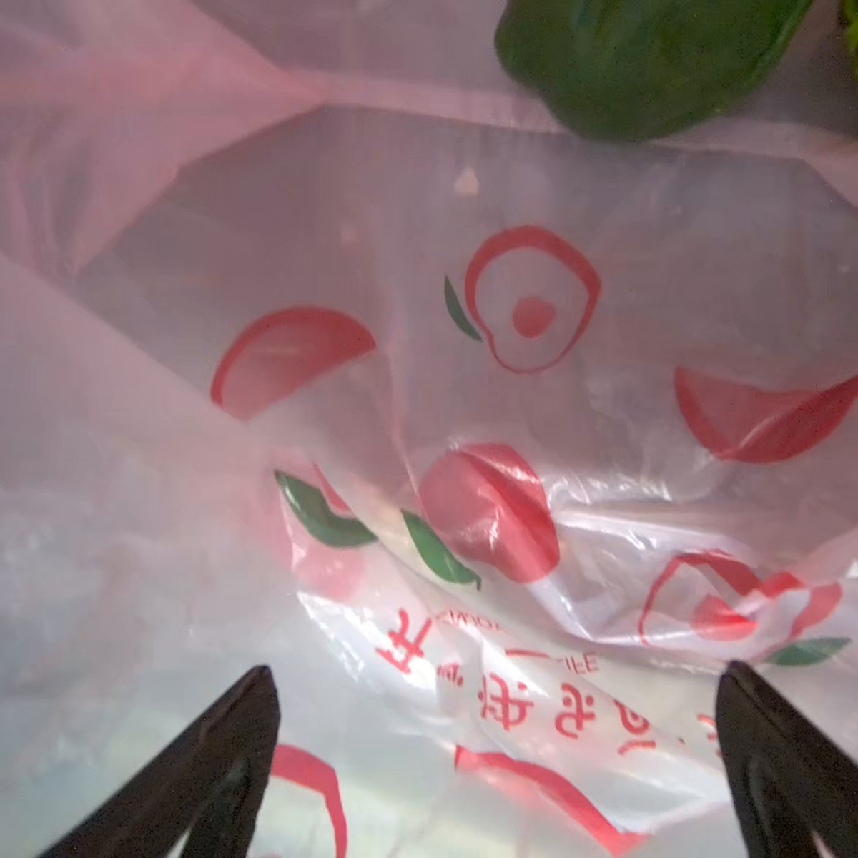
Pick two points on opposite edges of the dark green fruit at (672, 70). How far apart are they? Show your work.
True size ~ 7.0 cm
Endpoints: (504, 70), (773, 70)
Size in pixels = 773 - 504 = 269 px
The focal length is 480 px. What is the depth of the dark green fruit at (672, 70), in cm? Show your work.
Distance = focal length * true size / size in pixels = 480 * 7.0 / 269 = 12.5 cm
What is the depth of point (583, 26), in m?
0.119
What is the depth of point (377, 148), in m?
0.177
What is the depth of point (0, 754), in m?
0.255
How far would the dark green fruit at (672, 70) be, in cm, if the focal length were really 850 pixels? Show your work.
Distance = focal length * true size / size in pixels = 850 * 7.0 / 269 = 22.1 cm
